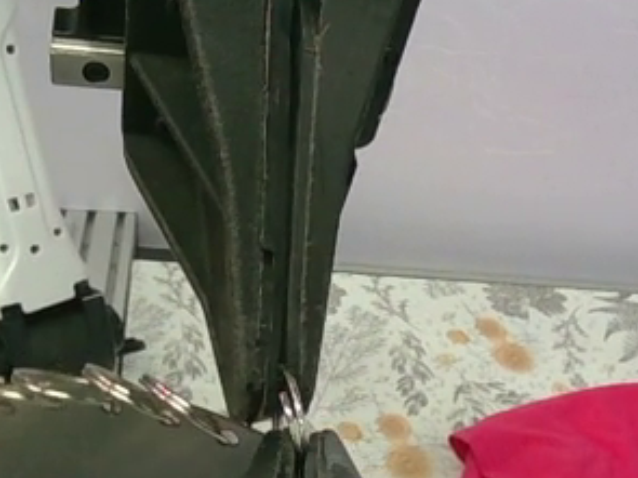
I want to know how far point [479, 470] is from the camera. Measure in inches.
Around 24.9 in.
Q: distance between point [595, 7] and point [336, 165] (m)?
Close to 0.721 m.
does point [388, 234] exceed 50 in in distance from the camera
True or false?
false
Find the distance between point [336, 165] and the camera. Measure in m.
Somewhere near 0.150 m.
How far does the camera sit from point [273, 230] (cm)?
Close to 14.7 cm.
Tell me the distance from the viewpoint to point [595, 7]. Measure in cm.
Its depth is about 79.8 cm.
